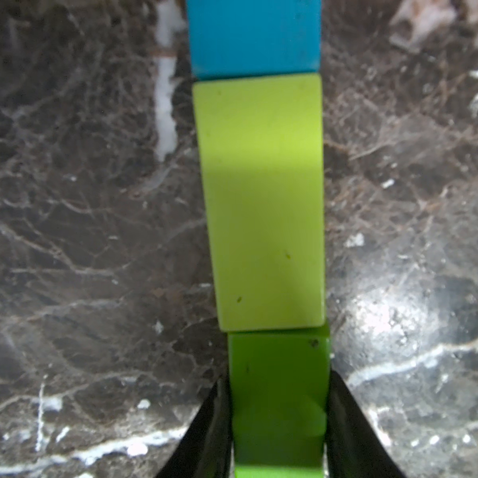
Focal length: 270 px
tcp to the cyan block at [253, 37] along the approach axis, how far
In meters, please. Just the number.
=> 0.008
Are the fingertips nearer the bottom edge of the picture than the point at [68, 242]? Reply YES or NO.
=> YES.
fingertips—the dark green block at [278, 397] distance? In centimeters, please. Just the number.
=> 1.7
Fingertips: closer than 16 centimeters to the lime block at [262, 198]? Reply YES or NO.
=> YES.
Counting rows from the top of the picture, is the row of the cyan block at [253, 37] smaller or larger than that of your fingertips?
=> Smaller.
